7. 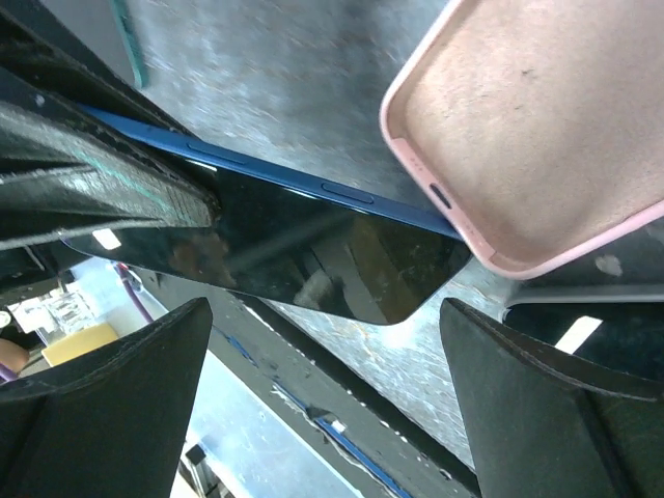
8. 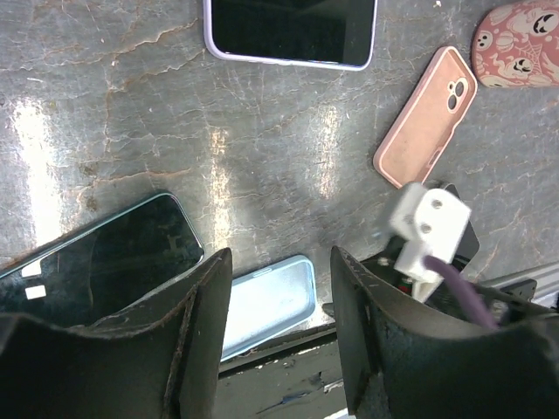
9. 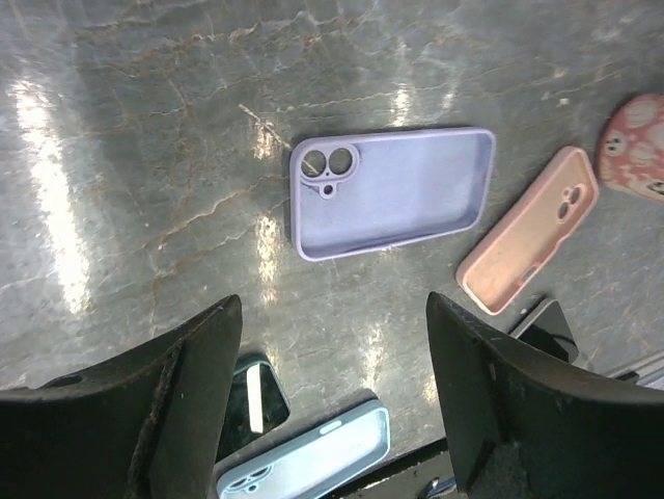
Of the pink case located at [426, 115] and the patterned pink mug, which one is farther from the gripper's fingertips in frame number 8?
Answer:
the patterned pink mug
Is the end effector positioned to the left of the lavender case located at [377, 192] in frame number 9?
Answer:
yes
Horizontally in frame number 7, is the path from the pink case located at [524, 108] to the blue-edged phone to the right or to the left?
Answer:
left
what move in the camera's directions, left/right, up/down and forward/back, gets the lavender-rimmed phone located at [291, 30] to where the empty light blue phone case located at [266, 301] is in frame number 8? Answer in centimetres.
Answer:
left by 2.3 cm; down by 23.4 cm; forward by 7.9 cm
